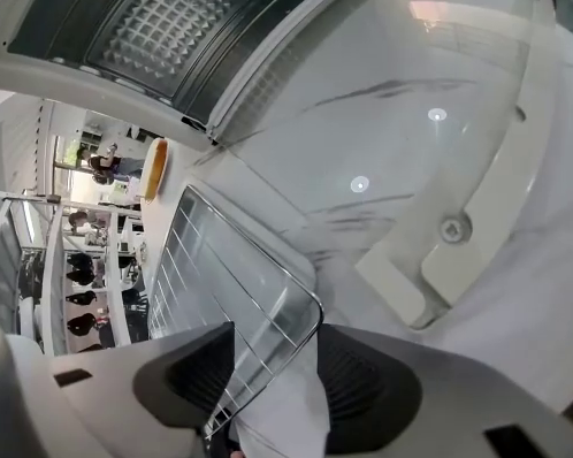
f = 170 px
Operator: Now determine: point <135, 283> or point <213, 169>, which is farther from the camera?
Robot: point <135, 283>
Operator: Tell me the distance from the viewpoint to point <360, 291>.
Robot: ~0.101 m
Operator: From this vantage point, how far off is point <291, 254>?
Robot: ~0.129 m
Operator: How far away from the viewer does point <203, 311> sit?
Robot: ~0.183 m
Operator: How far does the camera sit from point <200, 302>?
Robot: ~0.187 m
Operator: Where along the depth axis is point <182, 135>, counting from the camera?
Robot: ~0.153 m
